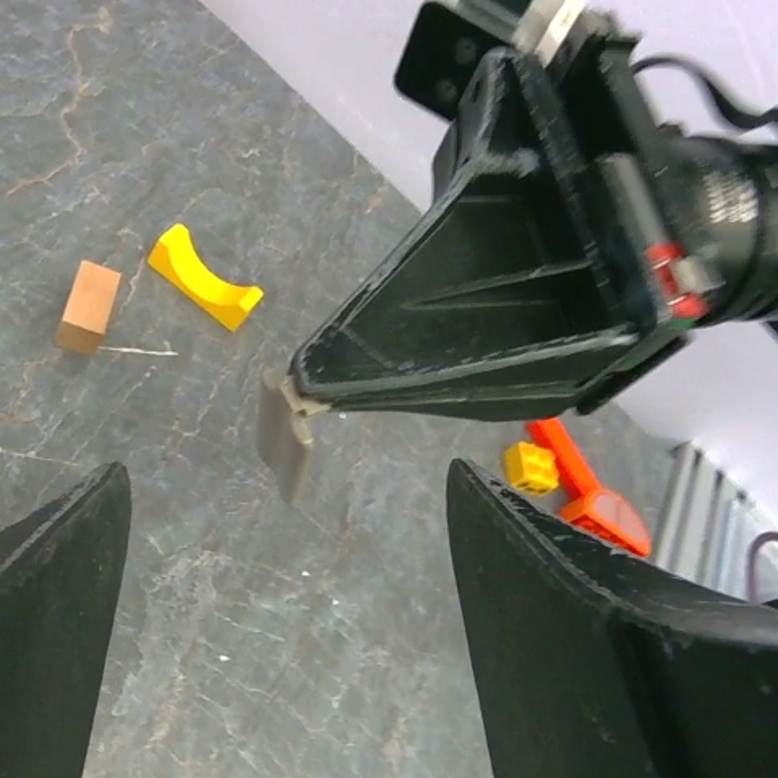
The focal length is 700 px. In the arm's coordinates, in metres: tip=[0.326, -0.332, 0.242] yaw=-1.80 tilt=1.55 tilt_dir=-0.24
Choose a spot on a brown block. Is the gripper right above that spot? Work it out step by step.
Brown block: pixel (86, 315)
Spot straight below the gripper: (56, 715)
Gap right in the picture ≈ -0.030 m, ignoring height (the point only appears right of the landing spot because of the viewpoint)
Gap up in the picture ≈ 0.203 m
Picture right, in the arm's axes = (cos(yaw), sin(yaw)) = (cos(-1.80), sin(-1.80)) = (-0.227, -0.974)
Picture up, in the arm's axes = (-sin(yaw), cos(yaw)) = (0.974, -0.227)
Move = gap right · picture right + gap up · picture up = -0.030 · (-0.227, -0.974) + 0.203 · (0.974, -0.227) = (0.205, -0.017) m
New position = tip + move = (0.326, -0.332) + (0.205, -0.017) = (0.531, -0.349) m
Length of the move = √(0.205² + (-0.017)²) = 0.206 m
Lined up (within 0.02 m)? 0.206 ≥ 0.02, so no
